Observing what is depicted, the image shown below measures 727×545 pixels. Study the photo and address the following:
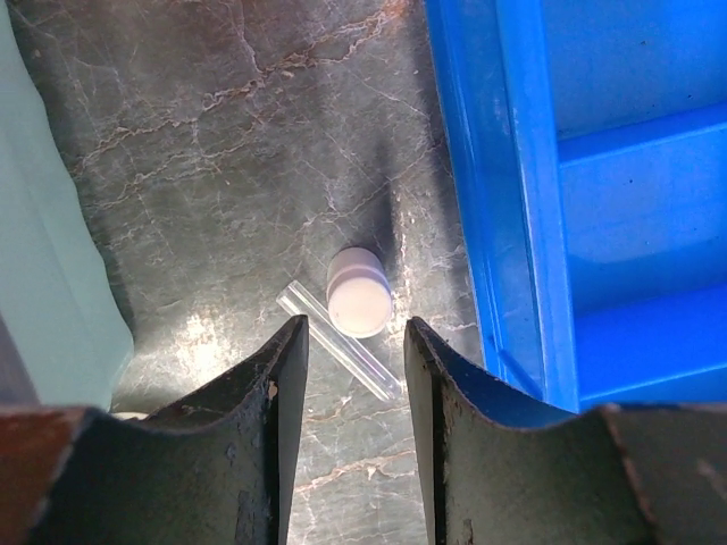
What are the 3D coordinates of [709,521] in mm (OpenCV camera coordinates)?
(24, 17, 30)

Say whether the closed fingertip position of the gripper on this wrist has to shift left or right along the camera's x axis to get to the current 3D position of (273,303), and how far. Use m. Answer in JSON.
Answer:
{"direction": "left", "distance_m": 0.039}

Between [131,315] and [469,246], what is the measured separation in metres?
0.157

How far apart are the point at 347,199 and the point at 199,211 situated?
0.064 m

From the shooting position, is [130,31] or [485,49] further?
[130,31]

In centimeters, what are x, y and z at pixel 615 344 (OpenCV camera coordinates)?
(10.6, 2.9, 18.4)

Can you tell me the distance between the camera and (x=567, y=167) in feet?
0.624

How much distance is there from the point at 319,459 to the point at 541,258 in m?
0.167

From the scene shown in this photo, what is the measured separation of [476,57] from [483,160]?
3.4 centimetres

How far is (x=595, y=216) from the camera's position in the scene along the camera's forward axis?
0.197 m

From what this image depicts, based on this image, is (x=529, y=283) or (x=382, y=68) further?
(x=382, y=68)

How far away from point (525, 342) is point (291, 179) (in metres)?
0.114

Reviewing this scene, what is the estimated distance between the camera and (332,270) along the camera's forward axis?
0.187m

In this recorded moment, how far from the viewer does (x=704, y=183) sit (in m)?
0.195

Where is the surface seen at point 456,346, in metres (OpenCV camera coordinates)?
(0.046, 0.035, 0.217)

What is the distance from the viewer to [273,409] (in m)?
0.088

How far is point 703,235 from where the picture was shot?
0.202 meters

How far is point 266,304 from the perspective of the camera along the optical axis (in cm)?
20.5

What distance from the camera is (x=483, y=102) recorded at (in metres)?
0.134

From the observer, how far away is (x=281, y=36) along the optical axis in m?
0.175

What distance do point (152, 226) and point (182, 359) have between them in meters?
0.064

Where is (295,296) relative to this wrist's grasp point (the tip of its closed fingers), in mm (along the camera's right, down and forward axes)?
(-28, -7, 55)

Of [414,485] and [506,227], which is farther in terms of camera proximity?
[414,485]

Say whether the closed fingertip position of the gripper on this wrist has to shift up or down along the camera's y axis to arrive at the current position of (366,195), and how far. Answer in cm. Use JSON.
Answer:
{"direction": "up", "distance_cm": 5.2}

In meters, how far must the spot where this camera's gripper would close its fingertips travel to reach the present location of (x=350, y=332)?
0.012

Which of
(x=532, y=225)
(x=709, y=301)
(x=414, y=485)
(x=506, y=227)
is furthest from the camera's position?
(x=414, y=485)

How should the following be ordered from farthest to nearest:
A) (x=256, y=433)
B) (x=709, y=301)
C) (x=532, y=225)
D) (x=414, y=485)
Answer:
1. (x=414, y=485)
2. (x=709, y=301)
3. (x=532, y=225)
4. (x=256, y=433)
